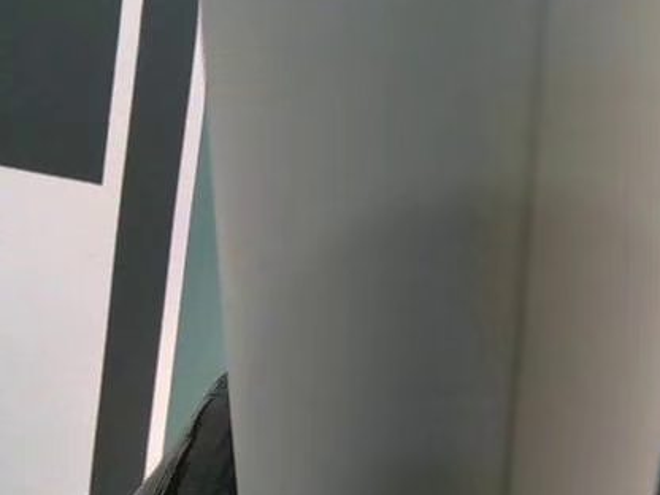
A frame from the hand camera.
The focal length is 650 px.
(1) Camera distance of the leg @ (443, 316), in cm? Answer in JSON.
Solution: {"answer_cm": 5.7}
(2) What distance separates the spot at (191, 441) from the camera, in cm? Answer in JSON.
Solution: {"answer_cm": 6.7}
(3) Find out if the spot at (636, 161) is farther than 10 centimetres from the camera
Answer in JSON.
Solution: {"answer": false}
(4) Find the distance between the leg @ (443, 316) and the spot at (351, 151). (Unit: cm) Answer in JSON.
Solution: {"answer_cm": 1.6}
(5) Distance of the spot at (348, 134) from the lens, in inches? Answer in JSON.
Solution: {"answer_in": 2.2}
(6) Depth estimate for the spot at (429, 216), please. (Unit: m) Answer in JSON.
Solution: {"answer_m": 0.055}
